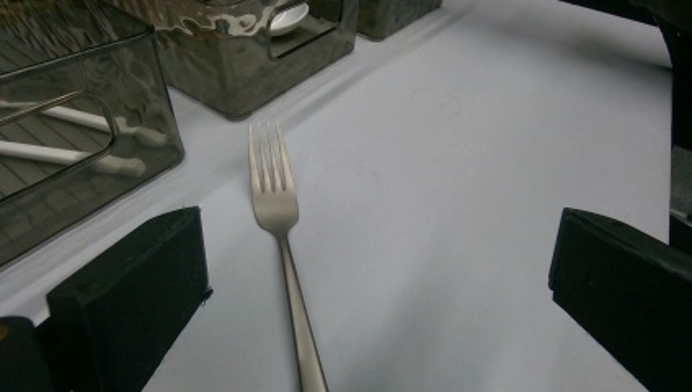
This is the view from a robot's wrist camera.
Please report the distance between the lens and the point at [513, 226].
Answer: Around 8.0 inches.
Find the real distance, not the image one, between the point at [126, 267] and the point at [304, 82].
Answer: Around 9.5 inches.
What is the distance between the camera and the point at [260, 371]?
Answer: Around 5.5 inches.
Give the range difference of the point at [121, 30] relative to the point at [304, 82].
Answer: Around -4.1 inches.
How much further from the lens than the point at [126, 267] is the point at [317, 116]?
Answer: Around 7.5 inches.
